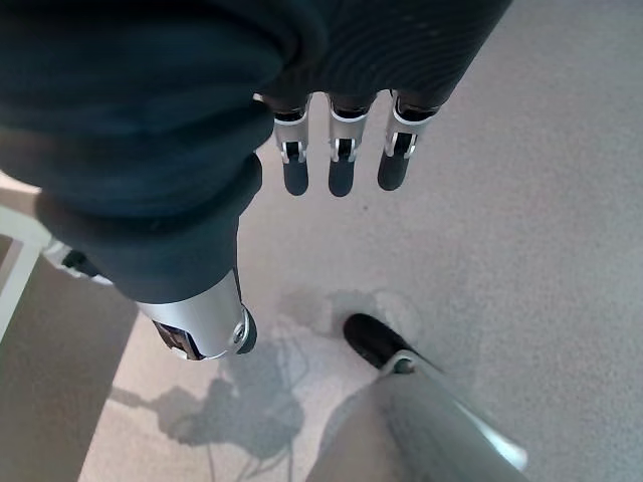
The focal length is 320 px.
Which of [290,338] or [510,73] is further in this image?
[510,73]

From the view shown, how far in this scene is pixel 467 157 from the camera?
637mm

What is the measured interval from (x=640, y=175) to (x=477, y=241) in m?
0.332

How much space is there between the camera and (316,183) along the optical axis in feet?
2.184

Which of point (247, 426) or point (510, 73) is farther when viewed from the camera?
point (510, 73)

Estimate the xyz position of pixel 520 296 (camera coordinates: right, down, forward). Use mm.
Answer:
(377, 70, 560)

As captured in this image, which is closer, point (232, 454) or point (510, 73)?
point (232, 454)

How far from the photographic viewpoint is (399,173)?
0.179 meters

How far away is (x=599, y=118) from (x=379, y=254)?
0.517 metres

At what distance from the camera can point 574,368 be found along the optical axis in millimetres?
522

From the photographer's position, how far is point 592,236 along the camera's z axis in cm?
57.0

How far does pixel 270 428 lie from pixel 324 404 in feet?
0.338

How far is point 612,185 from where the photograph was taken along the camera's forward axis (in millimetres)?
588

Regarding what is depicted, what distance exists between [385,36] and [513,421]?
628mm

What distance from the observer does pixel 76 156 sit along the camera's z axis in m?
0.060

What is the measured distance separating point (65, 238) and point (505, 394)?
2.080 ft

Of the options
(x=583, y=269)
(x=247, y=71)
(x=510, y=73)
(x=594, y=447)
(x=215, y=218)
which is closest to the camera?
(x=247, y=71)

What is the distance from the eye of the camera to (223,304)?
0.132 metres

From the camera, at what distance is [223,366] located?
599 millimetres

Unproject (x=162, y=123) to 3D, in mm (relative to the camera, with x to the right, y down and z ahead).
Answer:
(-27, -25, 60)

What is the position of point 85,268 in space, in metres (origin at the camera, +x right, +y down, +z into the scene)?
(-0.384, 0.020, 0.554)

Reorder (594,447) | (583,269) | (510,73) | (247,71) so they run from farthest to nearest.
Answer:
(510,73)
(583,269)
(594,447)
(247,71)

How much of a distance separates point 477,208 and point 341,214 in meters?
0.259
